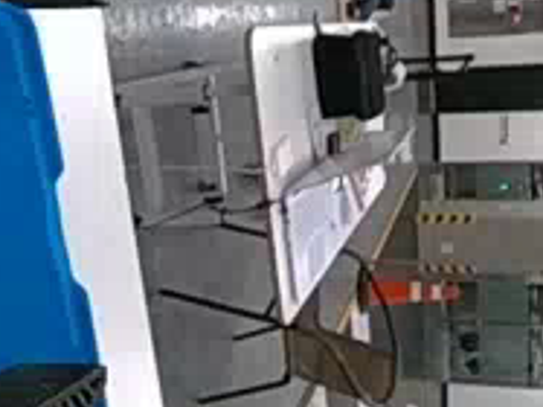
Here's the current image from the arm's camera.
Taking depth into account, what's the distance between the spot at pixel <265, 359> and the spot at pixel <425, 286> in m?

2.3 meters

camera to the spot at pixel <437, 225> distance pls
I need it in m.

8.3 meters

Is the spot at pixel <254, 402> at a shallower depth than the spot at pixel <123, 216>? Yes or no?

No

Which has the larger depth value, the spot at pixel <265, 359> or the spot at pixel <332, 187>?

The spot at pixel <265, 359>

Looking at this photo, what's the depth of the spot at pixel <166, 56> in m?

2.3 meters

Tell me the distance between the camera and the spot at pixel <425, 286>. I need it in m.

5.1 meters

